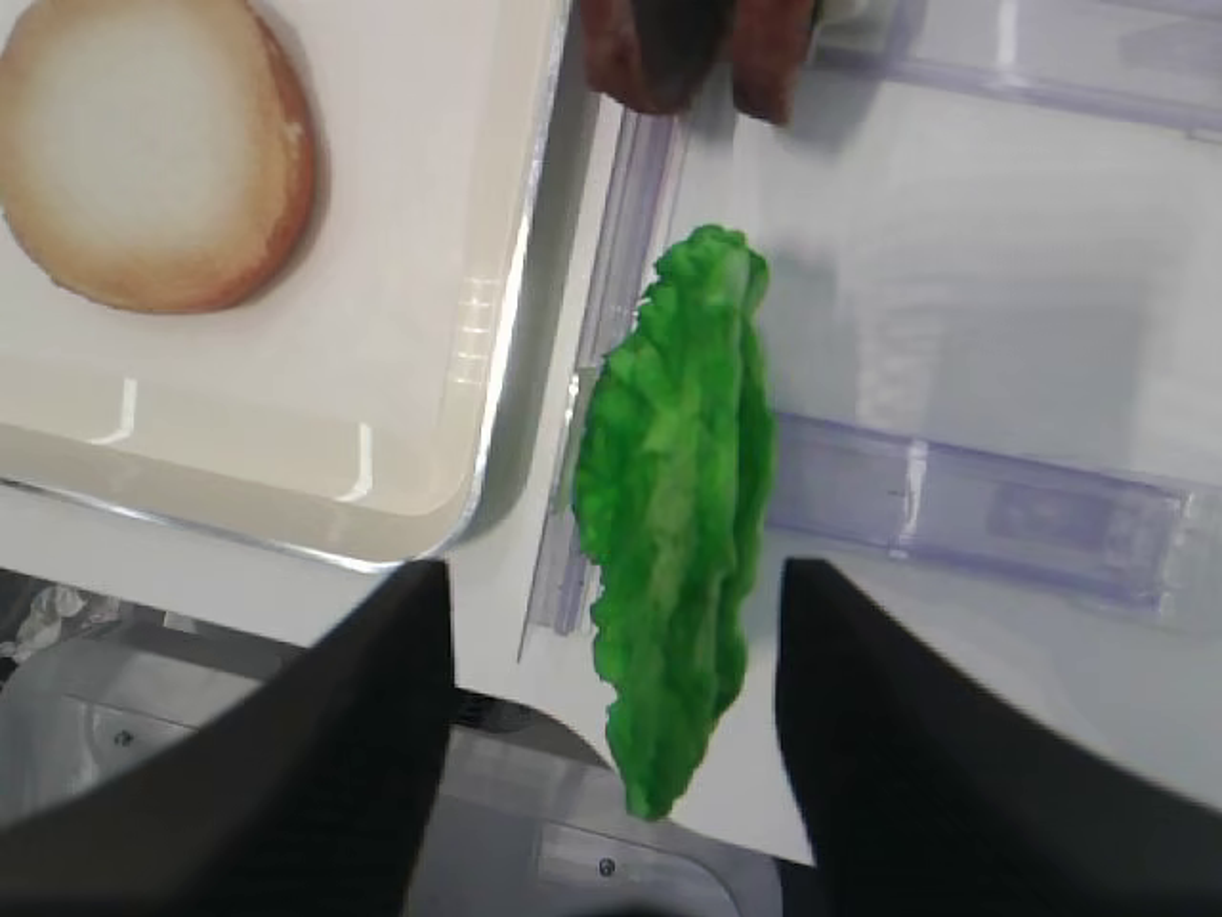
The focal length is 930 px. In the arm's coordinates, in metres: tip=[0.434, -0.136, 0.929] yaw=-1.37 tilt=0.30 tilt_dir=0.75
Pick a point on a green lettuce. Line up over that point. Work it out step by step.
Green lettuce: at (673, 497)
Where the gripper would land: (661, 518)
Offset right in the image ≈ 0.002 m
Offset up in the image ≈ 0.004 m
Image right, in the arm's axes = (cos(yaw), sin(yaw)) = (cos(-1.37), sin(-1.37)) = (0.199, -0.980)
Image up, in the arm's axes = (-sin(yaw), cos(yaw)) = (0.980, 0.199)
Move = offset right · image right + offset up · image up = 0.002 · (0.199, -0.980) + 0.004 · (0.980, 0.199) = (0.004, -0.001) m
Goal = tip + move = (0.434, -0.136) + (0.004, -0.001) = (0.438, -0.137) m
Length of the move = √(0.004² + (-0.001)²) = 0.004 m
Lined up already (within 0.02 m)? 0.004 < 0.02, so yes
